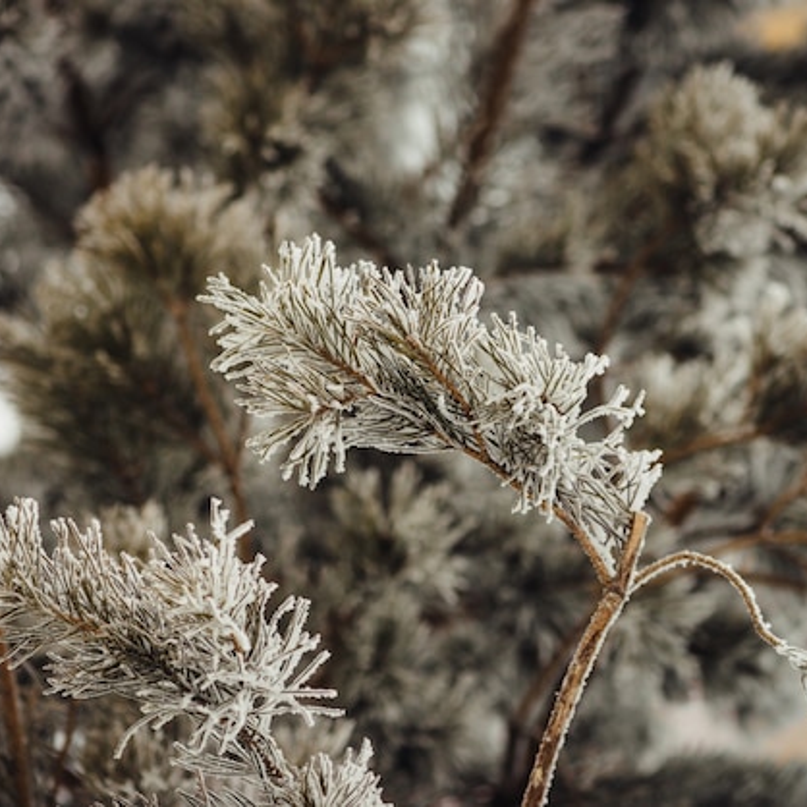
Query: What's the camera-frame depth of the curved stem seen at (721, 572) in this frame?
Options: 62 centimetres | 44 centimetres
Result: 44 centimetres
